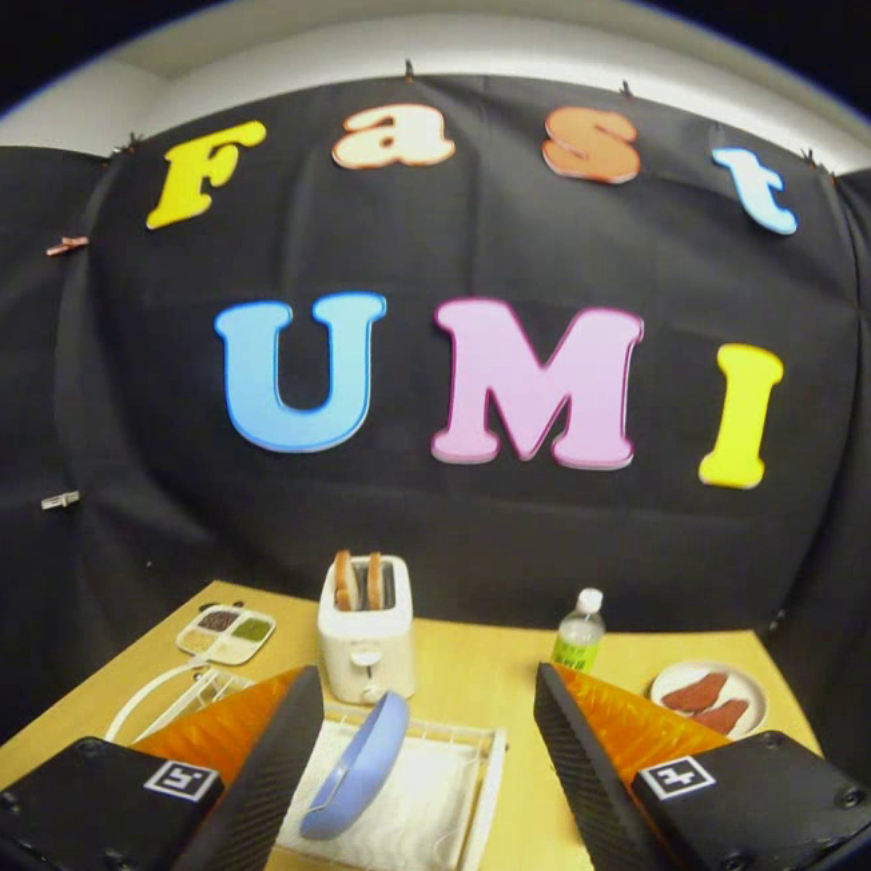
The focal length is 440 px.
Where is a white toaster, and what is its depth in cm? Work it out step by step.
Position in the image: (366, 637)
Opposite edges: (318, 630), (412, 627)
Size in the image = sqrt((412 - 318)^2 + (630 - 627)^2) = 94 px
Physical size ≈ 11.4 cm
Depth = focal length * physical size / size in the image = 440 * 11.4 / 94 = 53.4 cm
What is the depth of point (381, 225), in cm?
58.7
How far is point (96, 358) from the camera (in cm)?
67.5
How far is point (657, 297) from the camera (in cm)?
59.9
